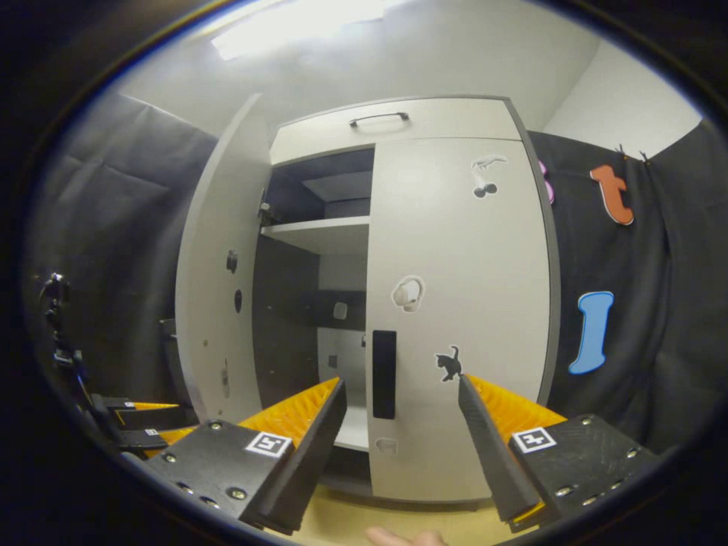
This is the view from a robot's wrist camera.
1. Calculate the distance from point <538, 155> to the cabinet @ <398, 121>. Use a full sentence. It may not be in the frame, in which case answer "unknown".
The distance of point <538, 155> from the cabinet @ <398, 121> is about 23.3 inches.
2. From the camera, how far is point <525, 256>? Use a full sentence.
Measured from the camera, point <525, 256> is 11.0 inches away.
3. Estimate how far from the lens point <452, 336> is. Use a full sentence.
The image puts point <452, 336> at a depth of 11.8 inches.
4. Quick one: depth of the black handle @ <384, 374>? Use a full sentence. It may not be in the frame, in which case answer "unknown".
The depth of the black handle @ <384, 374> is 12.4 inches.
